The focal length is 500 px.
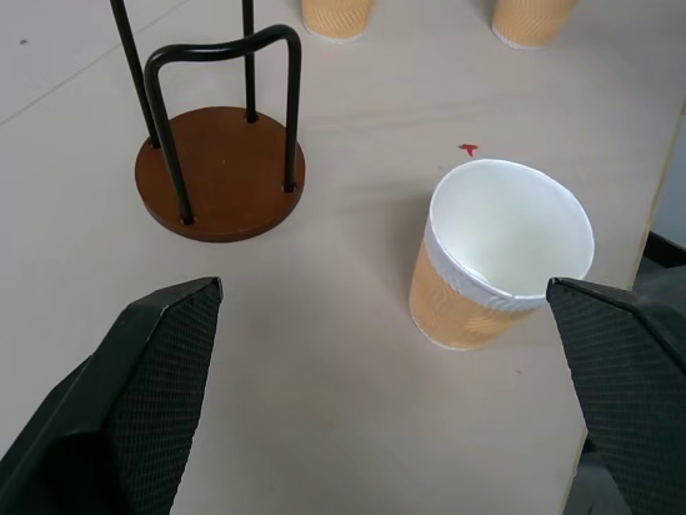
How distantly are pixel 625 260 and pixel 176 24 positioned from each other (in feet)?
1.23

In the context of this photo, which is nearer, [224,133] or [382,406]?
[382,406]

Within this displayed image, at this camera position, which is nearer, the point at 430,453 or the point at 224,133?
the point at 430,453

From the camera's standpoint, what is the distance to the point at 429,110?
0.37 m

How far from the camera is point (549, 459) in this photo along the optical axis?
0.815 ft

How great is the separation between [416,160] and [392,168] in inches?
0.73

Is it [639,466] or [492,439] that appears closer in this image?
[639,466]

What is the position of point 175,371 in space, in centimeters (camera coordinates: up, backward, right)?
(-1.8, -7.8, -2.7)

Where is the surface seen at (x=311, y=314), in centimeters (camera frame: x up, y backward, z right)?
(-3.2, -27.5, -1.7)

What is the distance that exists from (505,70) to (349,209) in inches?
7.66

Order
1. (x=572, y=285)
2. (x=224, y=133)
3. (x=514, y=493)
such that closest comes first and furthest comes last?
(x=572, y=285) < (x=514, y=493) < (x=224, y=133)

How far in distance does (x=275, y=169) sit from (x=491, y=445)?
0.20 m

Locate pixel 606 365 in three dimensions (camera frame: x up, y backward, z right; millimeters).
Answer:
(-18, -84, 45)

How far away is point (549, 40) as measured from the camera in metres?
0.41

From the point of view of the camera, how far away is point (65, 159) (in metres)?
0.31

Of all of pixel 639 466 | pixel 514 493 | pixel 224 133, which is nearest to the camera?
pixel 639 466

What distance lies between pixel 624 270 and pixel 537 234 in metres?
0.11

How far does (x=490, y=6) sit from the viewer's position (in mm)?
441

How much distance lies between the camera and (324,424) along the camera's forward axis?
24.4cm

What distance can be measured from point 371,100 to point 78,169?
0.21 meters

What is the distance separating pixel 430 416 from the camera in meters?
0.25

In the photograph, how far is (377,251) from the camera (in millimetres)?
299

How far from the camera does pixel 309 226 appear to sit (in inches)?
11.98
